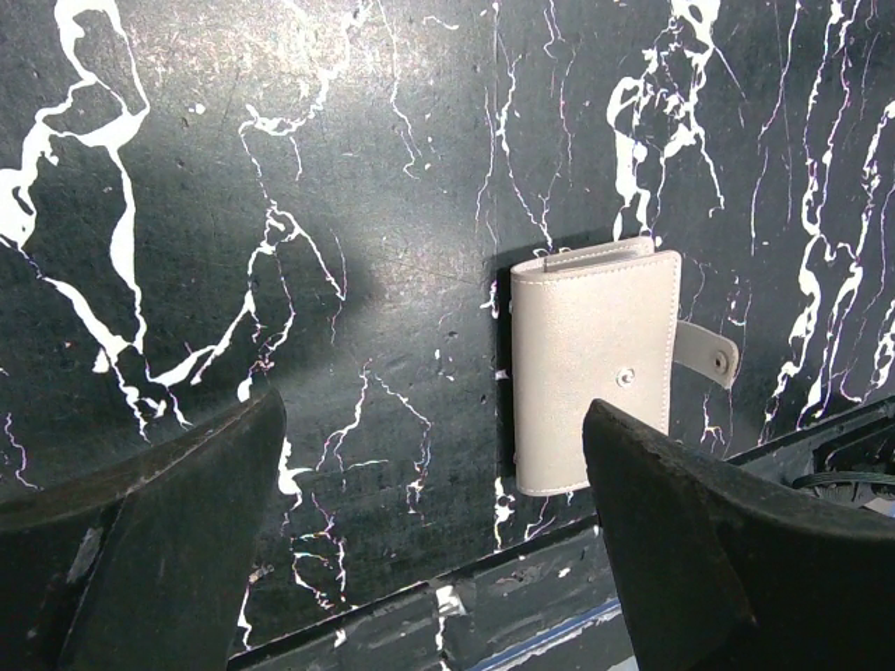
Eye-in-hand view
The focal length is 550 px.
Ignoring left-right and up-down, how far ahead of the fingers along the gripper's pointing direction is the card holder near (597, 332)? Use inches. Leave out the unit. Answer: 2.5
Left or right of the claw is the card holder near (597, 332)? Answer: right
